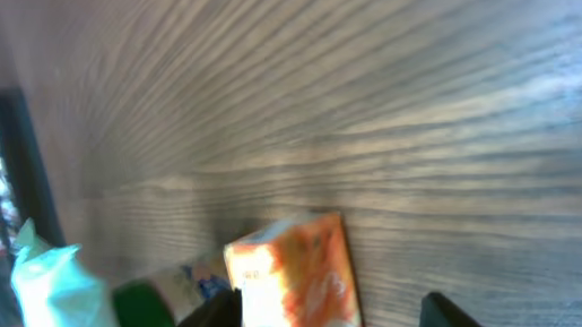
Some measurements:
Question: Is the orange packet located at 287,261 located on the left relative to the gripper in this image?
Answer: yes

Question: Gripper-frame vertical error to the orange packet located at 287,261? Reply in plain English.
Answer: It's 0.020 meters down in the gripper's frame.

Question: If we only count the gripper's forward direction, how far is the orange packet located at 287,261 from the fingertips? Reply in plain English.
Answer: It's 0.045 meters.

